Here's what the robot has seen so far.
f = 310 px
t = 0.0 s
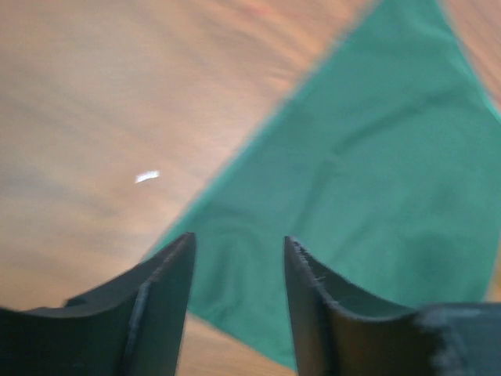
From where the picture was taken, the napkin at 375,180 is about 38.4 centimetres away.
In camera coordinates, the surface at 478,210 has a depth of 46.0 centimetres.
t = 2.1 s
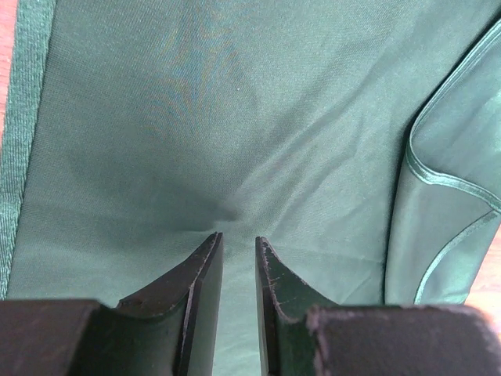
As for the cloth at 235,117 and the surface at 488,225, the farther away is the surface at 488,225.
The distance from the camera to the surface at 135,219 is 13.9 centimetres.
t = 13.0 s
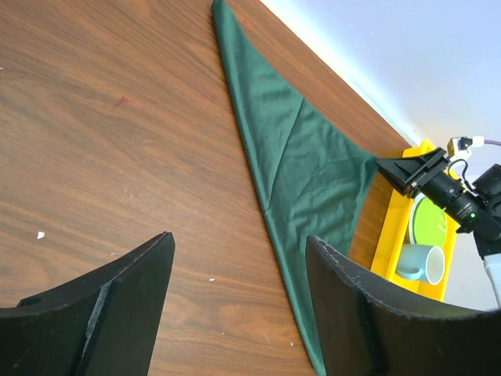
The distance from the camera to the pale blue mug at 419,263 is 64.4 centimetres.
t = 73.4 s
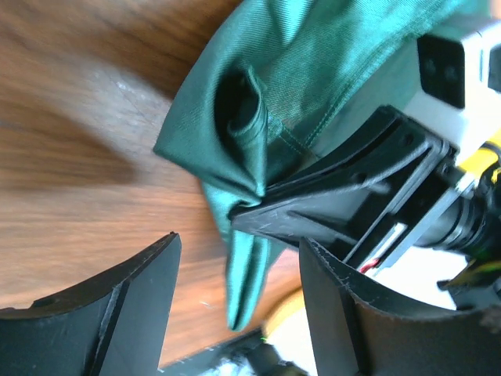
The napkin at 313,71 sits 16.1 centimetres from the camera.
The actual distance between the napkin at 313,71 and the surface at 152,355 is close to 14.9 centimetres.
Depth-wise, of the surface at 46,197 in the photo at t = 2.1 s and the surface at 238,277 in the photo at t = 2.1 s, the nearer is the surface at 46,197 in the photo at t = 2.1 s.
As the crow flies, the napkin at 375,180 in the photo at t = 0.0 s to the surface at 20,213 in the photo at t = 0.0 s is 37.8 centimetres.
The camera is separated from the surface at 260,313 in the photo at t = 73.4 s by 51.7 centimetres.
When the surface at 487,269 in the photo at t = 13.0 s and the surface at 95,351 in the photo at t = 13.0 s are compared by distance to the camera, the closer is the surface at 95,351 in the photo at t = 13.0 s.
